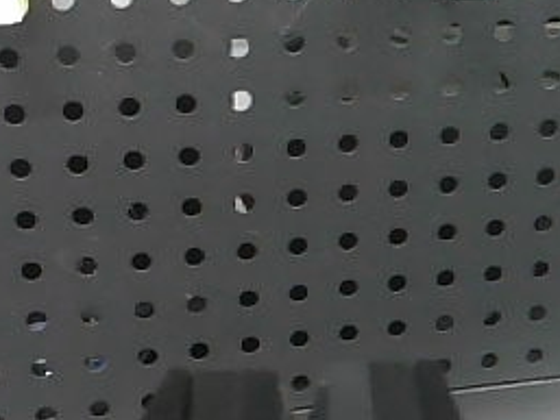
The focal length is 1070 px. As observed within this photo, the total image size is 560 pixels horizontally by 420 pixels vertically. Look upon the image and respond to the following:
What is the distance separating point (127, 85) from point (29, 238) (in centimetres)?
5.4

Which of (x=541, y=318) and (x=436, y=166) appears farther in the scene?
(x=541, y=318)

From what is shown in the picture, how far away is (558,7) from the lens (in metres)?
0.317

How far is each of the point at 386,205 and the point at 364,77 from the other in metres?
0.041

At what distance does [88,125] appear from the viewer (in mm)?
306

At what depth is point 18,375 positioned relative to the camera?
330 mm

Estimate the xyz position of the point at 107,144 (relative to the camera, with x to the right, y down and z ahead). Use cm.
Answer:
(-4.9, -1.9, 30.9)

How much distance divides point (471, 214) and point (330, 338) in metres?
0.059

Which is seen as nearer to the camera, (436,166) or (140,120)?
(140,120)

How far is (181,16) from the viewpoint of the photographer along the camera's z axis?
300 mm

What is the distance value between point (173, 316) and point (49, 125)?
2.77 inches

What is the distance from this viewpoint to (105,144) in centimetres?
30.9

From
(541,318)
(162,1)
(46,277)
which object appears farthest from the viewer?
(541,318)

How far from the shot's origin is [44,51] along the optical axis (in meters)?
0.297

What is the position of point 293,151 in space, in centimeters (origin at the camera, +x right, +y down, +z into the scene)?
(0.4, -1.8, 32.3)

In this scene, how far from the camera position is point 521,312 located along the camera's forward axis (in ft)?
1.154

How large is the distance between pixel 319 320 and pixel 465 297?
0.157 ft

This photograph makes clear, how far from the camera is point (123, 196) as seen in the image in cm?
31.5

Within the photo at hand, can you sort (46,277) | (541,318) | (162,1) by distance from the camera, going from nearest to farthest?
(162,1), (46,277), (541,318)

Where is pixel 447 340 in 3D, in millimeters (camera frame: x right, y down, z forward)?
(54, 42, 351)

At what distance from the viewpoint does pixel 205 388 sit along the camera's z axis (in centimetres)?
10.6

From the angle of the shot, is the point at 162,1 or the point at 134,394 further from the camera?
the point at 134,394
